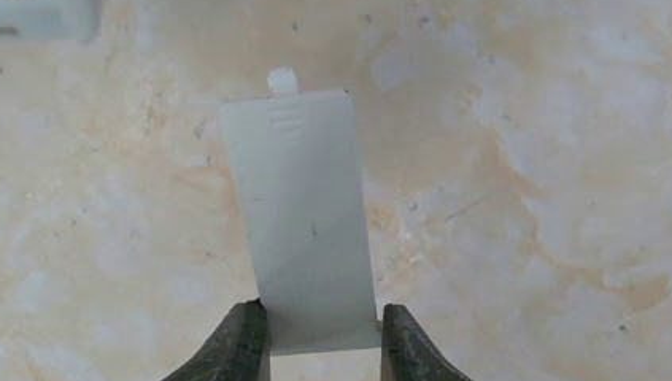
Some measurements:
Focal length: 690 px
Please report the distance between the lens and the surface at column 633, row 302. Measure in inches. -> Around 10.6in.
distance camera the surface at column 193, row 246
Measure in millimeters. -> Its depth is about 257mm.
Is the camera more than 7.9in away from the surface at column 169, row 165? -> Yes
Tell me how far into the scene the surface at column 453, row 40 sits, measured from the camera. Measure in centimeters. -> I'd estimate 24.8cm.
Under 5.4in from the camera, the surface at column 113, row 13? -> No
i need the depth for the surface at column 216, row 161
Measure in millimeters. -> 252mm or so.
